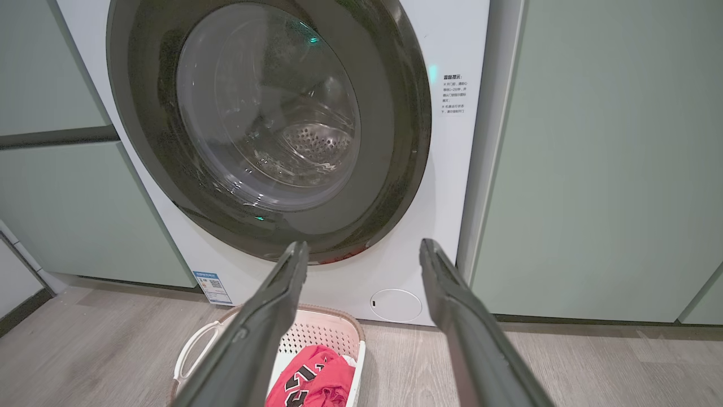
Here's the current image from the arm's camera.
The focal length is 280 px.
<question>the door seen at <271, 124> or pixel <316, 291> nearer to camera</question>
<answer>The door seen at <271, 124>.</answer>
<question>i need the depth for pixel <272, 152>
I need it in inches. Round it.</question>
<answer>19 inches.</answer>
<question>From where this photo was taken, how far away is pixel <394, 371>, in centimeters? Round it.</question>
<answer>57 centimeters.</answer>
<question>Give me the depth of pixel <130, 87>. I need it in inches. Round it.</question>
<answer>16 inches.</answer>
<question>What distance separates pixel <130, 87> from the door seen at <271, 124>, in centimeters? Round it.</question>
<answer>21 centimeters.</answer>
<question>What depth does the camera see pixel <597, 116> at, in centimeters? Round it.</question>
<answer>35 centimeters.</answer>
